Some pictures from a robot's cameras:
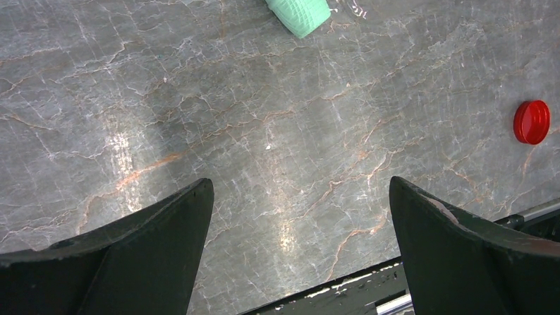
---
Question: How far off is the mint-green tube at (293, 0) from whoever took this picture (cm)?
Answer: 24.4 centimeters

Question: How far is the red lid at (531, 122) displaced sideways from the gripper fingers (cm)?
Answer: right: 33.2 centimeters

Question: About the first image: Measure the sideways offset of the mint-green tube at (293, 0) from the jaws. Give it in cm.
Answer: left: 0.6 centimeters

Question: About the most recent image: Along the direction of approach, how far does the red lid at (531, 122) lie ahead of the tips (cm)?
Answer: 22.0 centimeters

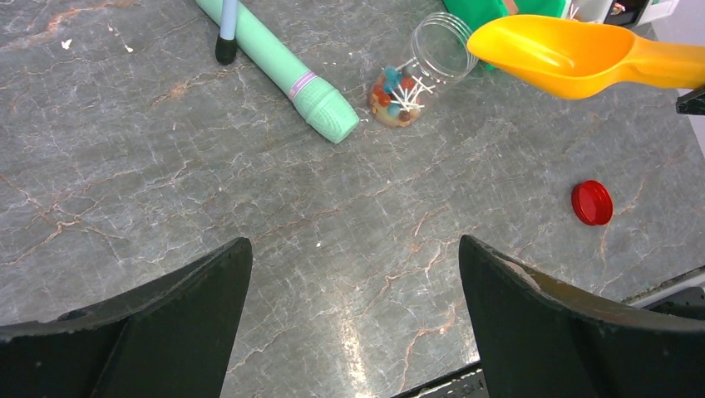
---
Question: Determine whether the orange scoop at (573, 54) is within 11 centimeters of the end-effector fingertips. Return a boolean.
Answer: false

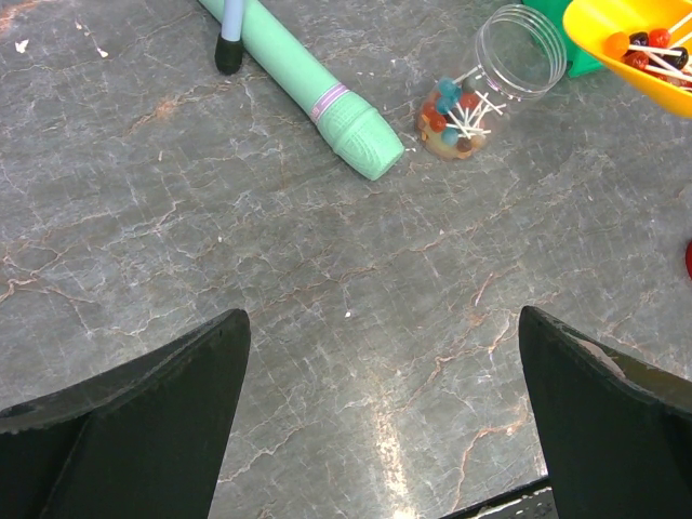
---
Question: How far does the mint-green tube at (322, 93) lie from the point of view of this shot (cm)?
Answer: 34.0 centimeters

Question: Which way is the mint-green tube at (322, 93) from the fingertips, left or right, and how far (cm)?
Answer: left: 4.4 centimeters

